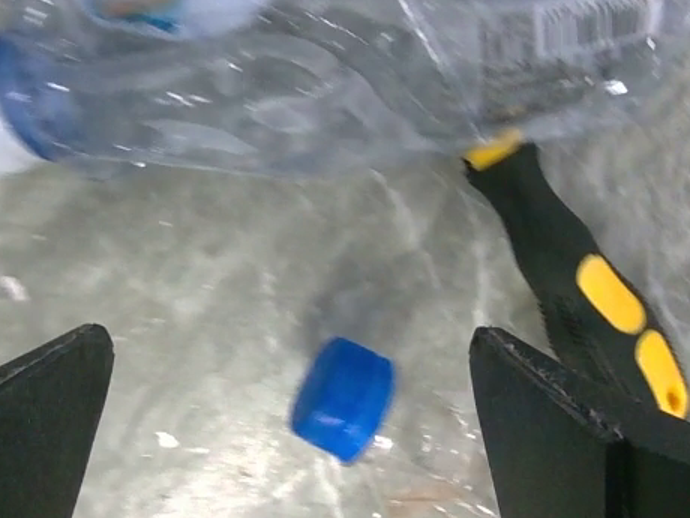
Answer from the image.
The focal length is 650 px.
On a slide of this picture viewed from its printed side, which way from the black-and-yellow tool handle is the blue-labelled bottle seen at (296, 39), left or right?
left
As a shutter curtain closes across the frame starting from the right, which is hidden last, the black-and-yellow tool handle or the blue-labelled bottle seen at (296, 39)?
the blue-labelled bottle
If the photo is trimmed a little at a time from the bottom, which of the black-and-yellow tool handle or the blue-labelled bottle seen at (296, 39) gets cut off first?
the black-and-yellow tool handle
